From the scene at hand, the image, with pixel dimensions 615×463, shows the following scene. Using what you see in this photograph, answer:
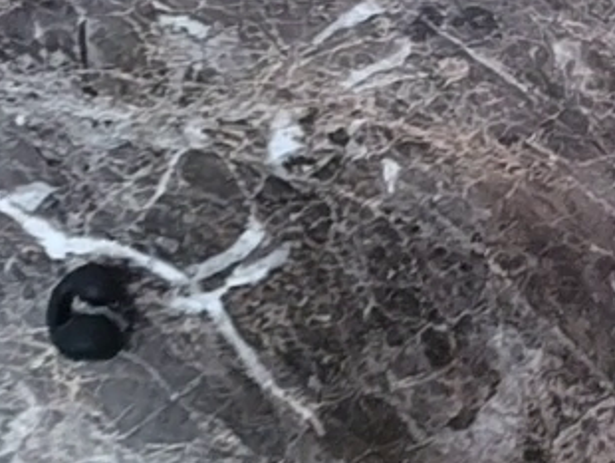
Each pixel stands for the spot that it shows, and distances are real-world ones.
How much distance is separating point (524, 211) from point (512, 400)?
0.05m

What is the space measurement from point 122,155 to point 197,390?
6.9cm

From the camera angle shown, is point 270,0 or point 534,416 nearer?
point 534,416

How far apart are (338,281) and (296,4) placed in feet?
0.27

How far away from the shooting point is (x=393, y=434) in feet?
0.57

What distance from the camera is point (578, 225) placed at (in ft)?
0.59

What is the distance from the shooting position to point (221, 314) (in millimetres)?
179

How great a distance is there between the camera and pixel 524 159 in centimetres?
18.4

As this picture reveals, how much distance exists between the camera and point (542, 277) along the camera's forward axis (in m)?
0.18

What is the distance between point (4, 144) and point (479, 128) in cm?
13.9

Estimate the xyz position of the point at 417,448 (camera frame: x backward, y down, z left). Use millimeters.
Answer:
(-172, 57, -30)

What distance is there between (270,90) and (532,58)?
78 millimetres

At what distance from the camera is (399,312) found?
0.18m

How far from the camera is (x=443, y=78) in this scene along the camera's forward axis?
18.9 cm

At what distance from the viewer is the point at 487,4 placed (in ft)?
0.63

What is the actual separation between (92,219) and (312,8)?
89 mm

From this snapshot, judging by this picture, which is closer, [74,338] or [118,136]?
[74,338]

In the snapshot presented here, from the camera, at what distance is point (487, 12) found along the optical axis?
0.19 meters

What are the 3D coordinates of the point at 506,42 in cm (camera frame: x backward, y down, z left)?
(-19.0, -5.4, -6.0)

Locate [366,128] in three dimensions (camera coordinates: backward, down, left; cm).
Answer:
(-18.7, -2.8, -1.6)
